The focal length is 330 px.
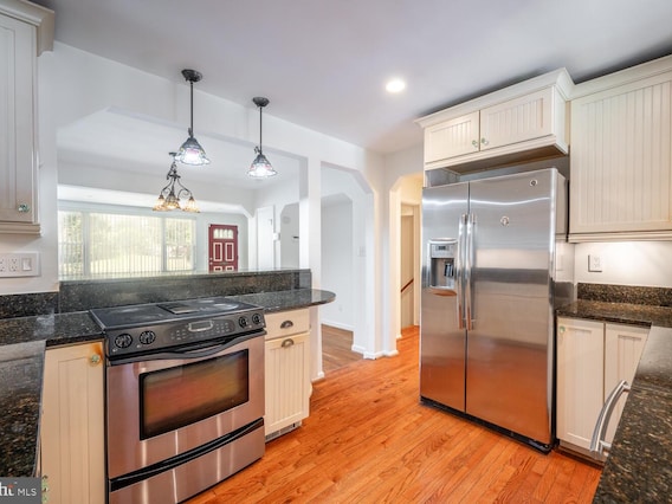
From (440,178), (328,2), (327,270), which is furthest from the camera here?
(327,270)

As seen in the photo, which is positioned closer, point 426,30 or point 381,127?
point 426,30

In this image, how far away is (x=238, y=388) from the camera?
1.88 metres

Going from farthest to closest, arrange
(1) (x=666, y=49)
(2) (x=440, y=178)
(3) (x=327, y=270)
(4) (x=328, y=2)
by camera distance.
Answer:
1. (3) (x=327, y=270)
2. (2) (x=440, y=178)
3. (1) (x=666, y=49)
4. (4) (x=328, y=2)

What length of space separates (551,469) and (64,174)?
18.9ft

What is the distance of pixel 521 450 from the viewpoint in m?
2.08

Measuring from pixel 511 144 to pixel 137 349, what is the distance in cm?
250

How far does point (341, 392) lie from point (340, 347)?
4.54 feet

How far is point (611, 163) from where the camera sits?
203cm

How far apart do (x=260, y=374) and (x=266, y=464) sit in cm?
53

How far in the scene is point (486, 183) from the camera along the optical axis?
2.23m

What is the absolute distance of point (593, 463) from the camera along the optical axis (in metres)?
1.91

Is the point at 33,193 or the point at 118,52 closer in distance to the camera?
the point at 33,193

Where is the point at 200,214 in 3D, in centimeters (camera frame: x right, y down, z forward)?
(-283, -78, 684)

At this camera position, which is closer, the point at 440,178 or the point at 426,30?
the point at 426,30

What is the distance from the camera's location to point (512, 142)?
2.18 meters

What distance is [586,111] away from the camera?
212cm

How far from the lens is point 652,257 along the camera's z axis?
2.13 metres

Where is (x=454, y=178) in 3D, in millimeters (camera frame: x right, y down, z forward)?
(1069, -663, 2915)

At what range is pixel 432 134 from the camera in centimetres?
262

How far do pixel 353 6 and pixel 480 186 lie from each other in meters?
1.37

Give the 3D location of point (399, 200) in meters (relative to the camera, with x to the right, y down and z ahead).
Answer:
(0.76, -0.61, 3.88)

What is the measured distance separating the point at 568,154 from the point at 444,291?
1261 millimetres
